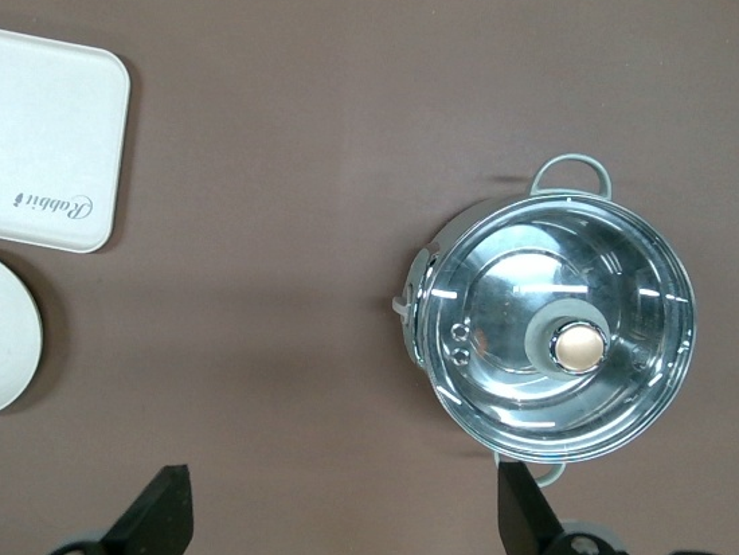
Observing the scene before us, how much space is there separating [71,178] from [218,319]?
0.734 ft

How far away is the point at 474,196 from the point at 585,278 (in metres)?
0.147

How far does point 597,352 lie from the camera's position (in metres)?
0.397

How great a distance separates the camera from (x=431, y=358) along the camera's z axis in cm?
46.6

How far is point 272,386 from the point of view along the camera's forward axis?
600 millimetres

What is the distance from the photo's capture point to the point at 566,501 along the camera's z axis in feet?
1.982

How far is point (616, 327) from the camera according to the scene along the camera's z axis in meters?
0.534

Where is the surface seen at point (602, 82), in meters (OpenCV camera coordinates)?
(0.253, -0.211, 0.557)

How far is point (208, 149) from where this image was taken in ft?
1.892

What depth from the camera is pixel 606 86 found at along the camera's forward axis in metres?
0.558

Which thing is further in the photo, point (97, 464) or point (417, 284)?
point (97, 464)

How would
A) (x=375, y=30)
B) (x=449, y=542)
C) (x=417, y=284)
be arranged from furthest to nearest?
1. (x=449, y=542)
2. (x=375, y=30)
3. (x=417, y=284)

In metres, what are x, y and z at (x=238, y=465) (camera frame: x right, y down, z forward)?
(-0.154, 0.222, 0.611)

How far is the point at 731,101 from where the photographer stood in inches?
21.85

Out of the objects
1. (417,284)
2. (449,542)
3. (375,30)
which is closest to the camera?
(417,284)

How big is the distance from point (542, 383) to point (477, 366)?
0.071 metres

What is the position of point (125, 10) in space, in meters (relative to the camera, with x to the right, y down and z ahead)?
(-0.263, -0.289, 0.564)

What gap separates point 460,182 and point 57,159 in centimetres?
44.6

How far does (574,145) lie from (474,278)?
0.611 feet

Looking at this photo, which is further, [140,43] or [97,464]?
[97,464]

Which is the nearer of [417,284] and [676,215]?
[417,284]

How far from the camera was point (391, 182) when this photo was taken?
0.574 meters

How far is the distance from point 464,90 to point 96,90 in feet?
1.314
